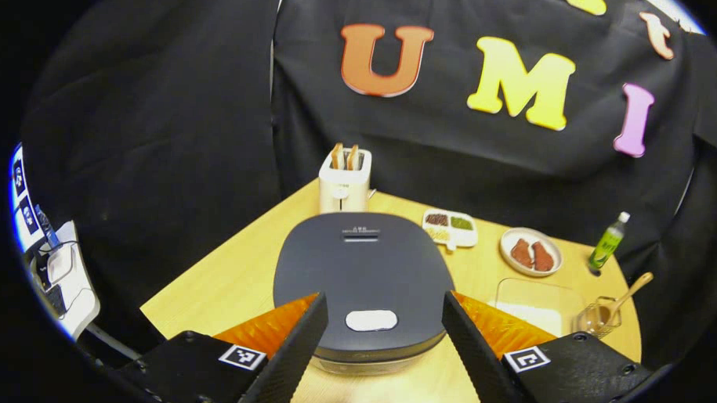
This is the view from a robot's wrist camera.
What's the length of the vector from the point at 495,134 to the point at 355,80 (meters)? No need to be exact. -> about 0.50 meters
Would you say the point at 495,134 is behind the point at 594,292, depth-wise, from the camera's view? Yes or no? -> yes
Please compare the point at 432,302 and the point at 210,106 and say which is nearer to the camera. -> the point at 432,302
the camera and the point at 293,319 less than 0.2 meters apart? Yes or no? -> yes
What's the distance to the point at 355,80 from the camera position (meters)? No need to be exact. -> about 0.74 meters
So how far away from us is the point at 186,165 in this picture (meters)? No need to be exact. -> about 0.71 meters
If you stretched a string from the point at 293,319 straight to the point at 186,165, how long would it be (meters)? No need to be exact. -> about 0.85 meters
